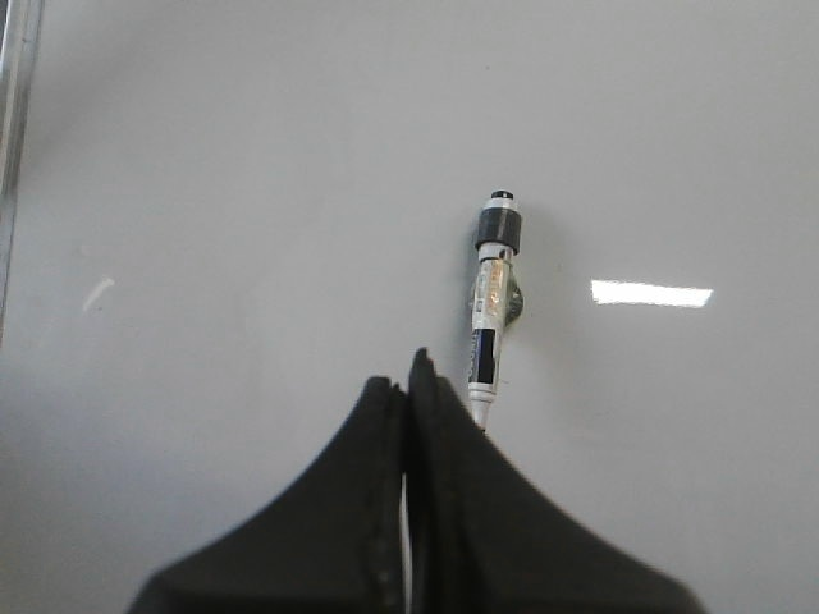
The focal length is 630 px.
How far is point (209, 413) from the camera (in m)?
0.36
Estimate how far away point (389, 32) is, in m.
0.38
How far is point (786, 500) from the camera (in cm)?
33.5
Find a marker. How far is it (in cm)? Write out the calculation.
Pixel: (490, 307)
Edges: (472, 308), (511, 311)
Size in the image = √((511 - 472)² + (311 - 308)²) = 39 px
Actual size ≈ 2.2 cm
Distance = focal length × actual size / size in the image = 630 × 2.2 / 39 = 35.5 cm
